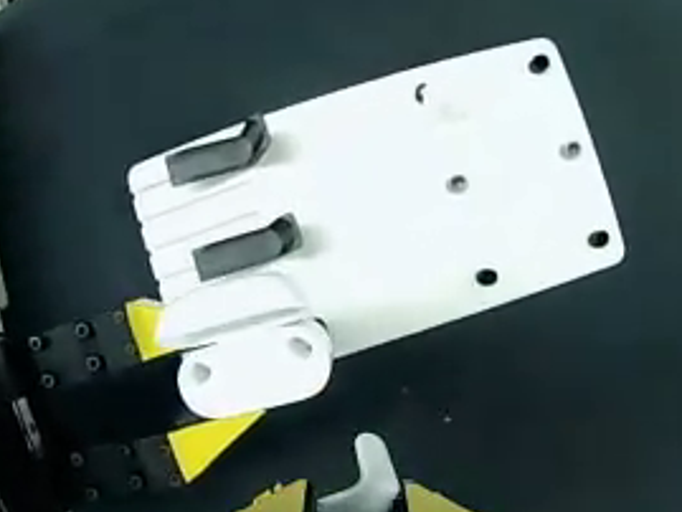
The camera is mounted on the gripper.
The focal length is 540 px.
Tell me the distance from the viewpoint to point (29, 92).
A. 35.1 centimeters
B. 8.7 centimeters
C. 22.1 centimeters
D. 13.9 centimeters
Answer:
A
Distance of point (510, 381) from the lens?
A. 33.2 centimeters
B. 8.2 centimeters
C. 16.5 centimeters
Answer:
A
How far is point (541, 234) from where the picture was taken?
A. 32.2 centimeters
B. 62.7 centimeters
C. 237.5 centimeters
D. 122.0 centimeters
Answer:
A
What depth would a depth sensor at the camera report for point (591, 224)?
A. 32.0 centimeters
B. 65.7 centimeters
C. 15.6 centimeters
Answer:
A
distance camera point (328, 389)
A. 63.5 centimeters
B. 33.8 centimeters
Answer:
B
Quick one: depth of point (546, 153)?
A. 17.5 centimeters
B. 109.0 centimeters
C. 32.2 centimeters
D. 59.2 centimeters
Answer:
C
